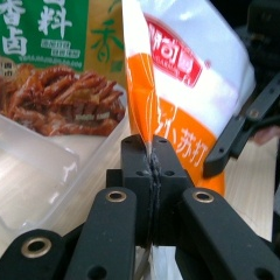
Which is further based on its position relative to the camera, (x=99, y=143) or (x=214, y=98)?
(x=99, y=143)

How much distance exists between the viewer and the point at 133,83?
0.344ft

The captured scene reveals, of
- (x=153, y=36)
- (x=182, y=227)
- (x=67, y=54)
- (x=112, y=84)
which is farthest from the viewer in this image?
(x=112, y=84)

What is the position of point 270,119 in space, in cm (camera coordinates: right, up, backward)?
(9.3, 1.5, -18.9)

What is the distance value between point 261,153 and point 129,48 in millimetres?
350

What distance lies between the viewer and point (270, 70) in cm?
20.8

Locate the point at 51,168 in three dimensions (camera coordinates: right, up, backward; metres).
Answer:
(-0.098, -0.032, -0.274)

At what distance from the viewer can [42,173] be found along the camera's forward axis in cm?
28.3

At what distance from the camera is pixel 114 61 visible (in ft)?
0.893

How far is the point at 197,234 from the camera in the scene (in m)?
0.063

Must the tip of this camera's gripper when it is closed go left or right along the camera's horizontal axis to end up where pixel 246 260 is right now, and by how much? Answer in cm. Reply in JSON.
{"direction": "right", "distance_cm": 2.0}

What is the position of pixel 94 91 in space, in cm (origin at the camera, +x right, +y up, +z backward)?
(-5.3, 5.5, -28.6)

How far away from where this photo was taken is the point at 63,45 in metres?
0.244

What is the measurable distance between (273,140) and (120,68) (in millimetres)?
287

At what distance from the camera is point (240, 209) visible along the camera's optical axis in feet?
1.022

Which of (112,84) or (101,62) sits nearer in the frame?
(101,62)

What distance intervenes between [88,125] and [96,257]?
276 millimetres

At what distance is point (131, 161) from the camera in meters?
0.090

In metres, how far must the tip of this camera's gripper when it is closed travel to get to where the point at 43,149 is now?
0.170

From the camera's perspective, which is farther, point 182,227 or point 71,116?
point 71,116

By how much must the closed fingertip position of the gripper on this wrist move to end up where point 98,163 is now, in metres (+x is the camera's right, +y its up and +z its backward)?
(-0.053, -0.022, -0.199)

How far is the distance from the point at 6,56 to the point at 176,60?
0.176 metres

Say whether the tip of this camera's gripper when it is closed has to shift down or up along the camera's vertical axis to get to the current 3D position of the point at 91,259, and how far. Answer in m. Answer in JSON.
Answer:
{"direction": "down", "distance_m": 0.016}

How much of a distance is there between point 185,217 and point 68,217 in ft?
0.697

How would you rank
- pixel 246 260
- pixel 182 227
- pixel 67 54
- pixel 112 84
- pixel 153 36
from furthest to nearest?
pixel 112 84 → pixel 67 54 → pixel 153 36 → pixel 182 227 → pixel 246 260

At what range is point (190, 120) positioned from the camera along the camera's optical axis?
0.165 m
